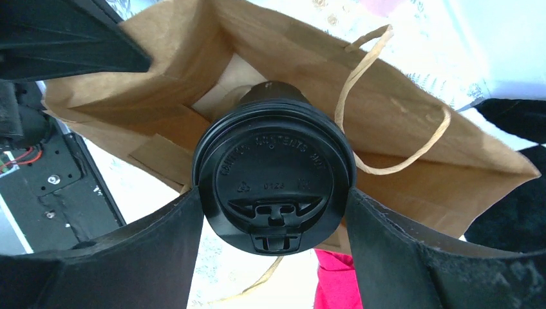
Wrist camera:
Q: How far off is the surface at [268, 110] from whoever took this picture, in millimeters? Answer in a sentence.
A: Along the camera's viewing axis, the surface at [268, 110] is 127 millimeters out.
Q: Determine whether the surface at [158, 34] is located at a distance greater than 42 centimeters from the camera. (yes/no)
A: no
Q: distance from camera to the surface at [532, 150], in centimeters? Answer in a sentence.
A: Relative to the camera, the surface at [532, 150] sits at a depth of 39.8 centimeters.
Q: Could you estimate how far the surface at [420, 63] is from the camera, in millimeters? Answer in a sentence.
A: Seen from the camera, the surface at [420, 63] lies at a depth of 535 millimeters.
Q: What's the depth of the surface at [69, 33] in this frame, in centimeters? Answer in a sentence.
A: Relative to the camera, the surface at [69, 33] sits at a depth of 14.3 centimeters.
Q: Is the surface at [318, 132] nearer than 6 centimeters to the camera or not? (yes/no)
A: no
